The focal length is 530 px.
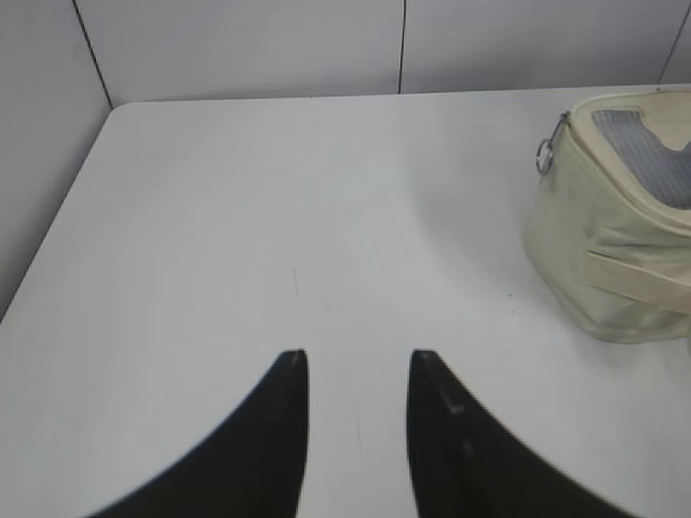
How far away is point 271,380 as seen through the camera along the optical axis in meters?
0.10

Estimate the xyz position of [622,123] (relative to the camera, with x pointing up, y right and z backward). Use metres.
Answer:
(0.090, 0.211, -0.409)

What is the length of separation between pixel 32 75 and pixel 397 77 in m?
0.45

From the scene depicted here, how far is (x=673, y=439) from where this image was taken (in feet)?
1.23

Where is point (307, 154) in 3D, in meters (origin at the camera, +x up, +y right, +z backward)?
(0.101, -0.045, -0.620)

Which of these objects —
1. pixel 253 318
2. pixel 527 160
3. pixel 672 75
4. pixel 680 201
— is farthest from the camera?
pixel 672 75

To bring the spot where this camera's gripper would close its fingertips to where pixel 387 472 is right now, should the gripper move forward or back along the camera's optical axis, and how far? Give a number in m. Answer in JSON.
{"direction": "forward", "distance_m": 0.243}

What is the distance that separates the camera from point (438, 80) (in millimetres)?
755

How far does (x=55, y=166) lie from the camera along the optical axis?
596 millimetres

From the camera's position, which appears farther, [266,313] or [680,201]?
[266,313]

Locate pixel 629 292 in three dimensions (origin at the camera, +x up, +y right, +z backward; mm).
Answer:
(-38, 212, -399)

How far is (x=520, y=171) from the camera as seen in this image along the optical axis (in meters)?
0.59

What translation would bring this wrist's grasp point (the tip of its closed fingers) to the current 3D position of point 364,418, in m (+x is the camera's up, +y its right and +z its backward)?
(-0.094, 0.011, -0.271)

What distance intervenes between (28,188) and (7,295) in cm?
11.2

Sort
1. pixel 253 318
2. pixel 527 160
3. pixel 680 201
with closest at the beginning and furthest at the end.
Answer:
1. pixel 680 201
2. pixel 253 318
3. pixel 527 160

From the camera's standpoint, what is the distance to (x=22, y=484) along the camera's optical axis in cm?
36.5

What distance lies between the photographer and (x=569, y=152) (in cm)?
41.0

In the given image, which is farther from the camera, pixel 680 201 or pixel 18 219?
pixel 18 219

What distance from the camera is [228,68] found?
2.352ft

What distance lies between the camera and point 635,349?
426 millimetres

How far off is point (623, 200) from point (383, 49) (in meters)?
0.45

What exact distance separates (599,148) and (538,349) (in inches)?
6.38

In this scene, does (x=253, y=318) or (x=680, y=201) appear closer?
(x=680, y=201)

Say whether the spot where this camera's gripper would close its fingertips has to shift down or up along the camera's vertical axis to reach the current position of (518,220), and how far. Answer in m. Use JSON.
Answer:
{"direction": "up", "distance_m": 0.056}

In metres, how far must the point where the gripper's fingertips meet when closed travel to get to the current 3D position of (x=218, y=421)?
0.30

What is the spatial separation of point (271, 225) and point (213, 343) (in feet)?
0.47

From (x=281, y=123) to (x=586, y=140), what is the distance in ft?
1.26
